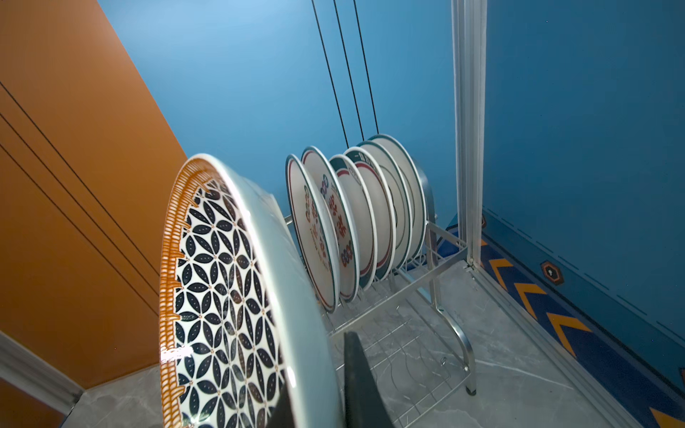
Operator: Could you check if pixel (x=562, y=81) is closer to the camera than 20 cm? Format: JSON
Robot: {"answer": false}
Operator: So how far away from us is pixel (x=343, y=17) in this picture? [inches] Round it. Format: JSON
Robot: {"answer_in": 17}
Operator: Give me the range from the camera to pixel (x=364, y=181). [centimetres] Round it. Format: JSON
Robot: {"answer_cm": 30}
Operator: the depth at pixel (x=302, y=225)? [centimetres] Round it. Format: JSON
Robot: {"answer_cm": 39}
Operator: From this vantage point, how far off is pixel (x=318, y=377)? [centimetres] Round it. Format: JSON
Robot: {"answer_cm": 7}
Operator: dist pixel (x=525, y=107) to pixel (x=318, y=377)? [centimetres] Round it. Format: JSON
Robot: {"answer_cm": 52}
